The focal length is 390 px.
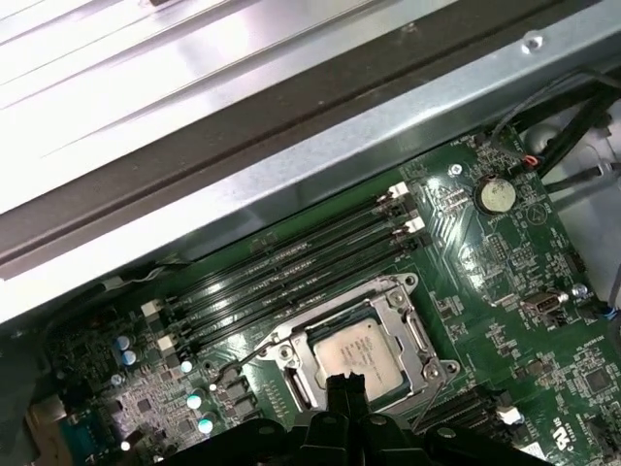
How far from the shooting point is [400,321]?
0.701 feet

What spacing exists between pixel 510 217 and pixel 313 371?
0.144 meters

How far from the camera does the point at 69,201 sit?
0.072m

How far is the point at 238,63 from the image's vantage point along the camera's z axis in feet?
0.810

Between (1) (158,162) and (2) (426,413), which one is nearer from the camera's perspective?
(1) (158,162)

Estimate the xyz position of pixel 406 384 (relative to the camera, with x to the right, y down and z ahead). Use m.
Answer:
(0.055, 0.081, 0.215)

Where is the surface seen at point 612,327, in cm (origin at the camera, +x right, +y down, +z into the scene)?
(16.5, 4.7, 20.6)

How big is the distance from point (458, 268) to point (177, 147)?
0.624ft

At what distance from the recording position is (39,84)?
248 millimetres

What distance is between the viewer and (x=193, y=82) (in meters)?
0.247

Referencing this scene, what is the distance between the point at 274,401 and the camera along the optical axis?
0.219 metres

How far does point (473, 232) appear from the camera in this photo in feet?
0.730

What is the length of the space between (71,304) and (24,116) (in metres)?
0.160

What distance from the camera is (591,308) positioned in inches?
8.38

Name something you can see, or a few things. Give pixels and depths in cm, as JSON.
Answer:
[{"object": "cover", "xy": [415, 335], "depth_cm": 21.4}, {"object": "socket", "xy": [299, 377], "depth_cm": 21.5}, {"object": "chip", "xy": [349, 347], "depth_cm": 21.2}]

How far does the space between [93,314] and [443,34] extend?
0.225m

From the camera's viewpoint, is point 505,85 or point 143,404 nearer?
point 505,85

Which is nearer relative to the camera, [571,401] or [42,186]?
[571,401]
